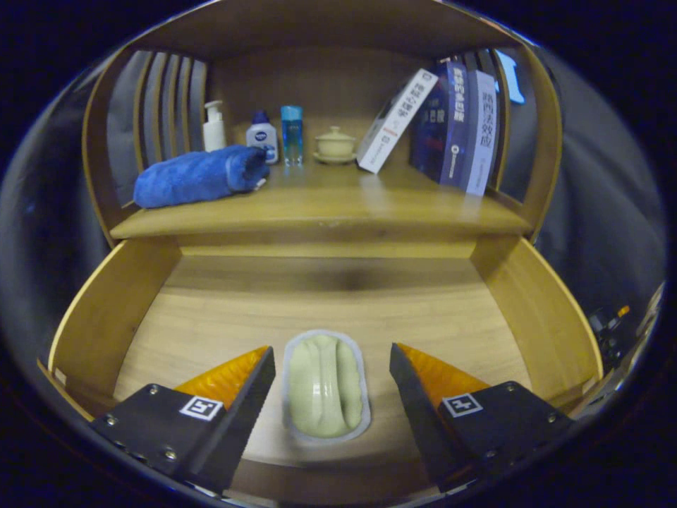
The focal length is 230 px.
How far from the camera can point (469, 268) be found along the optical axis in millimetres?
341

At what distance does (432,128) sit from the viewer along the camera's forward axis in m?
0.322

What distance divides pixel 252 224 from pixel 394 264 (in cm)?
22.9

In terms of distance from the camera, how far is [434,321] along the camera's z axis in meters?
0.253

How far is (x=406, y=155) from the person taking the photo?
47.6 cm

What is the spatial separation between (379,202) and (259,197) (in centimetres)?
13.5

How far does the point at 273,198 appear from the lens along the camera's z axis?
0.245 metres

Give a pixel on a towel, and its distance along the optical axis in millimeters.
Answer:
(198, 176), 213 millimeters

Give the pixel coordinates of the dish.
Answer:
(326, 386)

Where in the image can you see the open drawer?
(111,310)

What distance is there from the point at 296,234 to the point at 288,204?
3.92 inches

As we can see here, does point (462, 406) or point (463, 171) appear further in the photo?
point (463, 171)

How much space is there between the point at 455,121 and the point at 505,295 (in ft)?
0.989

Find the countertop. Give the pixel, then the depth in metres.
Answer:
[329, 204], 0.232 metres

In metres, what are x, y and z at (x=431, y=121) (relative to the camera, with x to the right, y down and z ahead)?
(0.164, -0.271, 0.319)

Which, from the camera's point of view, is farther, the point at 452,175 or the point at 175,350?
the point at 452,175

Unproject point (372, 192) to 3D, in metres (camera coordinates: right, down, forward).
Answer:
(0.042, -0.085, 0.271)

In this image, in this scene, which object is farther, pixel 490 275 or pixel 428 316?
pixel 490 275

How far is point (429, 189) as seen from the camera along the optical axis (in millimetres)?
305

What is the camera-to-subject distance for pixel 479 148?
0.259m

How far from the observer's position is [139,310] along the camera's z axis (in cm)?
21.7
